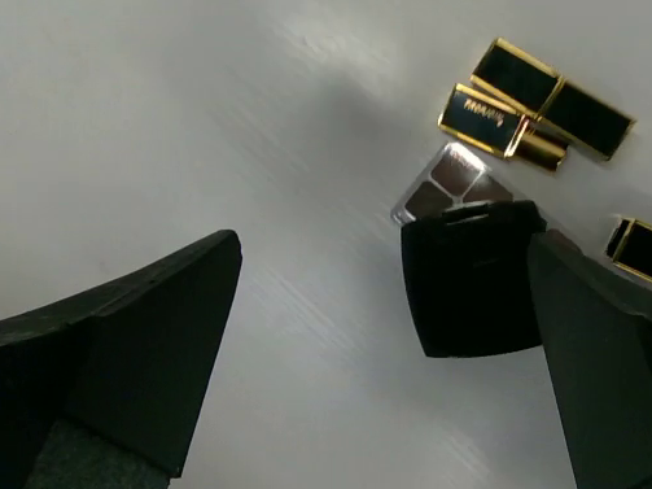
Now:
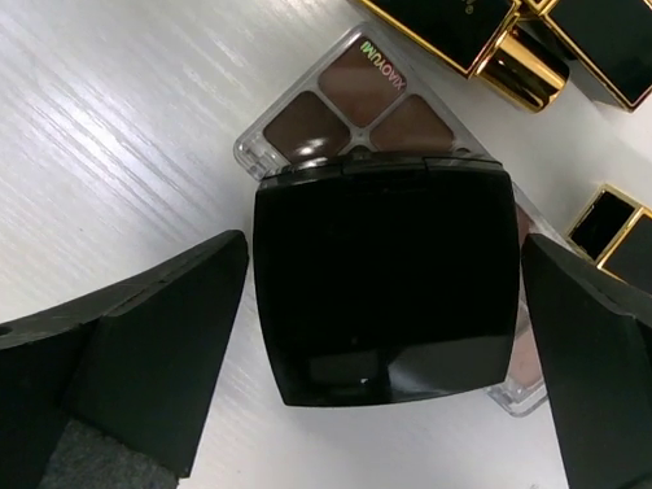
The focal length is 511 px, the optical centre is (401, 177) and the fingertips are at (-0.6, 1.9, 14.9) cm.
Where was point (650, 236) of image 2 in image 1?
[645, 238]
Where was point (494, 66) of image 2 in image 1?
[522, 151]
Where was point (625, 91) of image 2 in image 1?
[601, 149]
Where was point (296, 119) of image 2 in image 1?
[422, 197]
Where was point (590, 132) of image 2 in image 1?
[600, 182]
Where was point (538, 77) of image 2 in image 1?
[548, 151]
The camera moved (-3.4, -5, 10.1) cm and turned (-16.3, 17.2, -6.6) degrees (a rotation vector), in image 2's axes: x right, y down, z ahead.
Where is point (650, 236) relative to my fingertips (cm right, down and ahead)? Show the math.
Same point in image 1: (645, 238)
Lens distortion: small
Corrected for the turn = (645, 238) rotated by (16.3, -17.2, 6.6) degrees = (476, 109)
Disparity in x = 476 − 650 = -174 px
Pixels from centre = 476 − 401 = 75 px
Depth = (focal length × move right − pixels from centre × move ahead) ÷ disparity = (511 × (-3.4) − 75 × 10.1) ÷ (-174) = (-1737.4 − 757.5) ÷ (-174) = -2494.9 ÷ (-174) = 14.3 cm
Right of the camera = (x − centre x) × depth ÷ focal length = (650 − 401) × 14.3 ÷ 511 = 7.0 cm
Down from the camera = (y − centre y) × depth ÷ focal length = (236 − 177) × 14.3 ÷ 511 = 1.7 cm
From the fingertips = (right, down, depth) − fingertips = (7.0, 1.7, 14.3) − (-0.6, 1.9, 14.9) = (7.6, -0.2, -0.6) cm
Between the fingers? no
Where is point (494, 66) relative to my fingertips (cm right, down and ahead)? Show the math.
Same point in image 1: (522, 151)
Lens distortion: small
Corrected for the turn = (522, 151) rotated by (16.3, -17.2, 6.6) degrees = (379, 7)
Disparity in x = 379 − 494 = -115 px
Pixels from centre = 379 − 401 = -22 px
Depth = (focal length × move right − pixels from centre × move ahead) ÷ disparity = (511 × (-3.4) − (-22) × 10.1) ÷ (-115) = (-1737.4 − (-222.2)) ÷ (-115) = -1515.2 ÷ (-115) = 13.2 cm
Right of the camera = (x − centre x) × depth ÷ focal length = (494 − 401) × 13.2 ÷ 511 = 2.4 cm
Down from the camera = (y − centre y) × depth ÷ focal length = (66 − 177) × 13.2 ÷ 511 = -2.9 cm
From the fingertips = (right, down, depth) − fingertips = (2.4, -2.9, 13.2) − (-0.6, 1.9, 14.9) = (3.0, -4.8, -1.7) cm
Between the fingers? no
